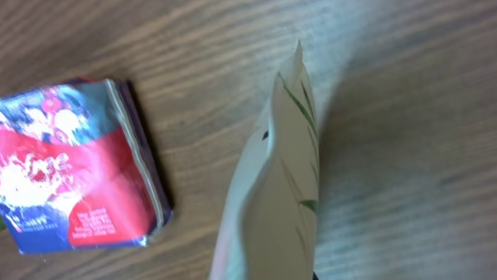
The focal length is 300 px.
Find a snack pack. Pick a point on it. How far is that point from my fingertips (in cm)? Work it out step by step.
Where the fingertips would meet: at (266, 273), depth ≈ 9.5 cm
Snack pack: at (62, 159), depth ≈ 19.6 cm
Ahead = object depth − fingertip depth = 19.6 − 9.5 = 10.1 cm
Right of the fingertips ≈ -13.3 cm
Down from the fingertips ≈ -3.7 cm
Total distance = √(ahead² + right² + down²) = √(10.1² + (-13.3)² + (-3.7)²) = 17.1 cm
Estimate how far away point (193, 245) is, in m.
0.272
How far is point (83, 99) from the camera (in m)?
0.188
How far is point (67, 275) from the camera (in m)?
0.329
